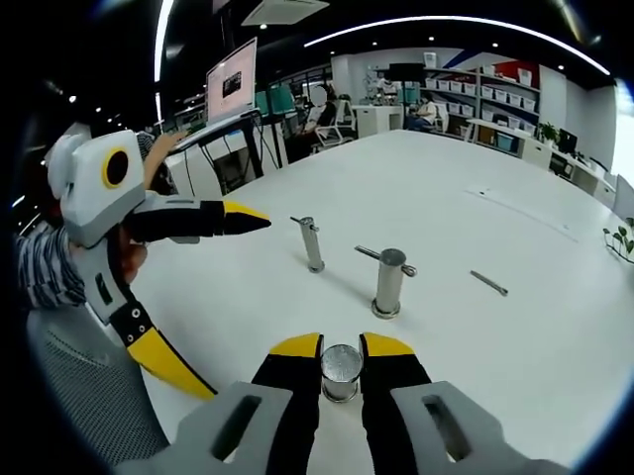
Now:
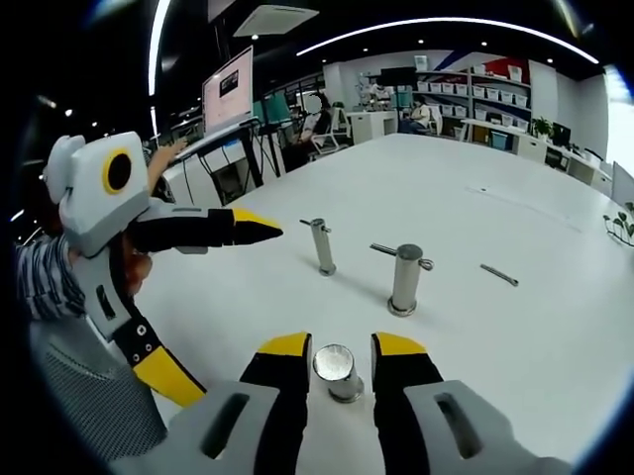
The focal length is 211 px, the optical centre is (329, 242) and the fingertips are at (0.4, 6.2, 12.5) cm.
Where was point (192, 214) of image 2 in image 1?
[185, 205]
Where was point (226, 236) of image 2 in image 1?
[217, 226]
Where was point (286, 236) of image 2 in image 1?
[275, 228]
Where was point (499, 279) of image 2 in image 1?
[488, 286]
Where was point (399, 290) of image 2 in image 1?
[383, 293]
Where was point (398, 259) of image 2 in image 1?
[382, 264]
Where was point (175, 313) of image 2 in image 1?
[170, 299]
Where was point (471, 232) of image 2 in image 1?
[463, 236]
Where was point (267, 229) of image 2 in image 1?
[256, 220]
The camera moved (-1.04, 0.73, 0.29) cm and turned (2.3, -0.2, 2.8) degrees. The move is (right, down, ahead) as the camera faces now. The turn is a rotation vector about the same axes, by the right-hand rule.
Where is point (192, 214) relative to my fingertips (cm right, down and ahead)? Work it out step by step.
Same point in image 1: (185, 205)
Lens distortion: too large to triangulate
Depth by eye ~ 14.6 cm
Right of the camera ~ -11.3 cm
Down from the camera ~ -2.3 cm
From the fingertips = (right, down, depth) - fingertips = (-11.3, -2.3, 14.6) - (0.4, 6.2, 12.5) = (-11.7, -8.5, 2.1) cm
Between the fingers? no
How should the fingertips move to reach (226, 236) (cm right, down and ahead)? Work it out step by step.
Same point in image 1: (217, 226)
Lens distortion: small
With the camera's turn undone = (217, 226) rotated by (-2.3, 0.2, -2.8) degrees = (218, 240)
Shift in x = 218 - 226 = -8 px, too small to triangulate
Depth by eye ~ 16.3 cm
Right of the camera ~ -8.8 cm
Down from the camera ~ -0.6 cm
From the fingertips = (right, down, depth) - fingertips = (-8.8, -0.6, 16.3) - (0.4, 6.2, 12.5) = (-9.2, -6.8, 3.8) cm
Between the fingers? no
